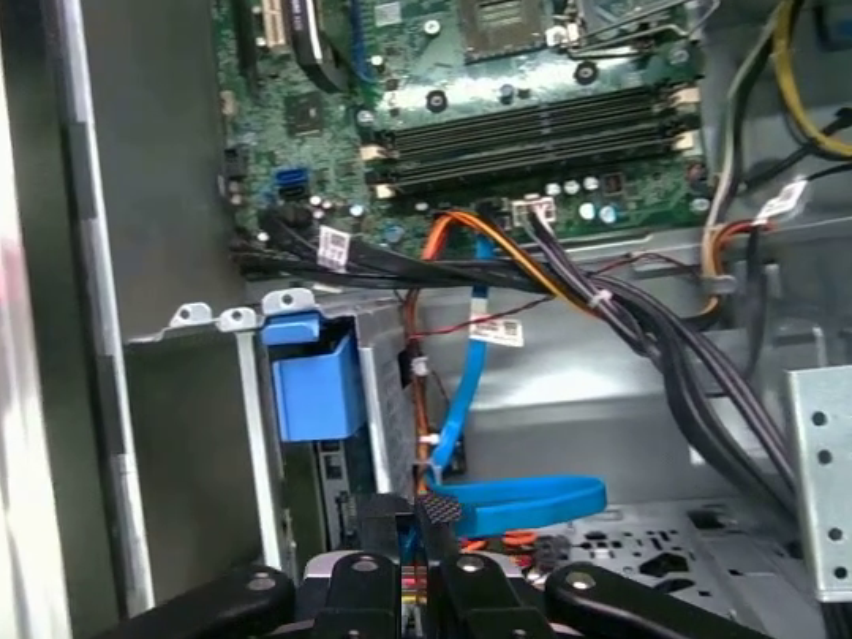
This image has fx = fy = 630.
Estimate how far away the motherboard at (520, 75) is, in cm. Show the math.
True span ≈ 25.0 cm
Opposite edges: (218, 75), (699, 75)
Span in the image = 699 - 218 = 481 px
Distance from the camera = focal length * true span / span in the image = 630 * 25.0 / 481 = 32.7 cm
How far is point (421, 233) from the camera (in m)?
0.329
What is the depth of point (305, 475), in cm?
20.2
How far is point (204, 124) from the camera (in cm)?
32.7
